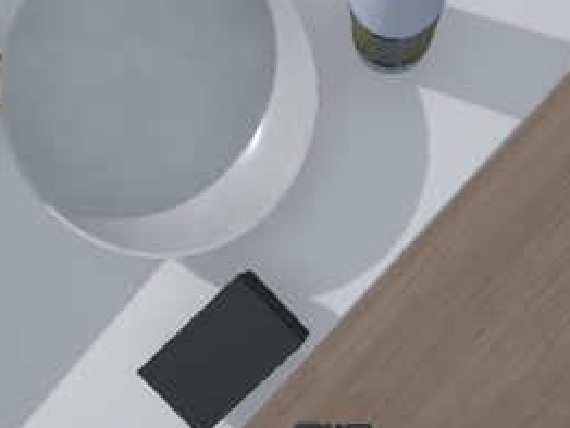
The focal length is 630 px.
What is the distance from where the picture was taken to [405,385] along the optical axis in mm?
1279

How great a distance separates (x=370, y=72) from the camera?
15.65 inches

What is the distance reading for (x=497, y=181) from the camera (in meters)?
1.263

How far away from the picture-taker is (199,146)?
0.407m

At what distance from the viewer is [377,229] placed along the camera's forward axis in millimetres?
395

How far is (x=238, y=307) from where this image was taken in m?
0.364
